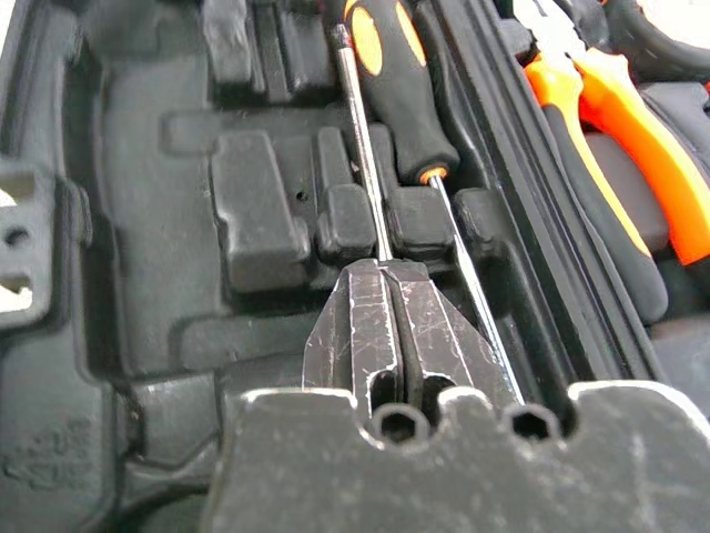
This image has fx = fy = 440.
[request] Along the viewing direction, how far away is the point at (690,230)?
[reply] 14.6cm
[request] What's the range from the camera to the point at (269,156)?
[reply] 12.8cm
[request] Need depth of the point at (374,172) from the camera.
[reply] 13.4cm
[request] So how far is the point at (490,261) from the point at (690,230)?
[reply] 7.3cm
